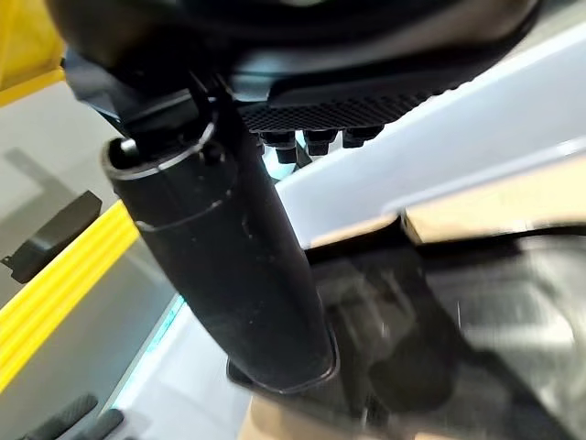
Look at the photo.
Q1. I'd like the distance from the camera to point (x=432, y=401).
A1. Relative to the camera, point (x=432, y=401) sits at a depth of 5 in.

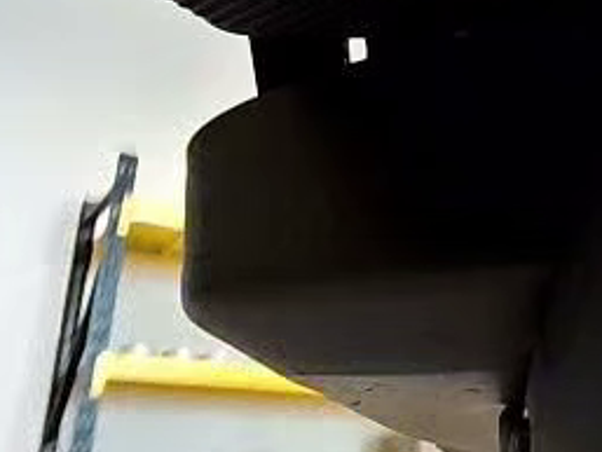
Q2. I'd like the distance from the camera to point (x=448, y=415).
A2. Relative to the camera, point (x=448, y=415) sits at a depth of 4 in.

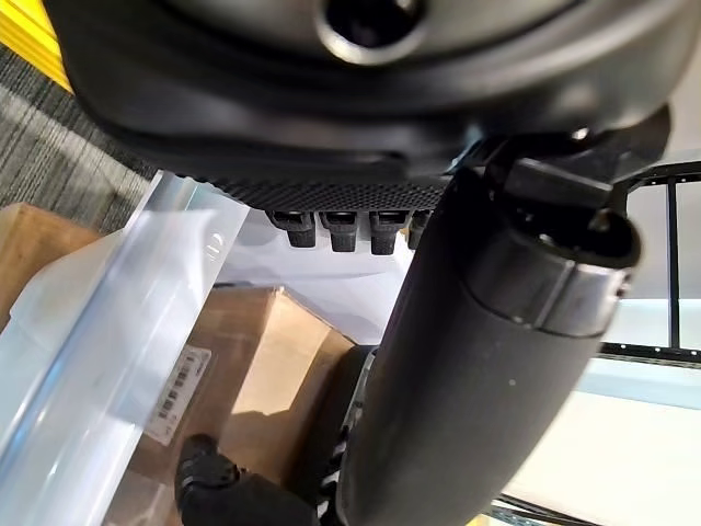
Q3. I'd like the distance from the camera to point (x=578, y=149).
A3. Relative to the camera, point (x=578, y=149) sits at a depth of 2 in.

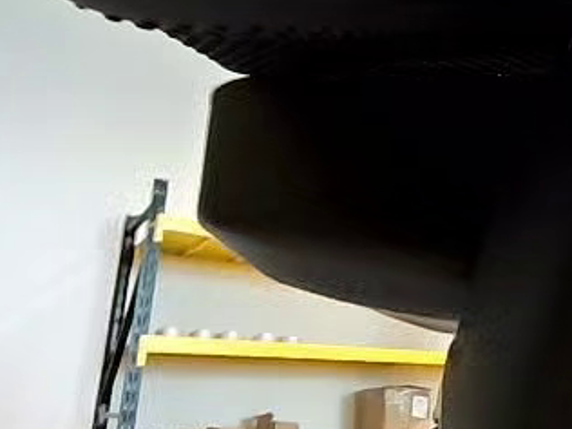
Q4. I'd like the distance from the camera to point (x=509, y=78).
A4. Relative to the camera, point (x=509, y=78) sits at a depth of 2 in.

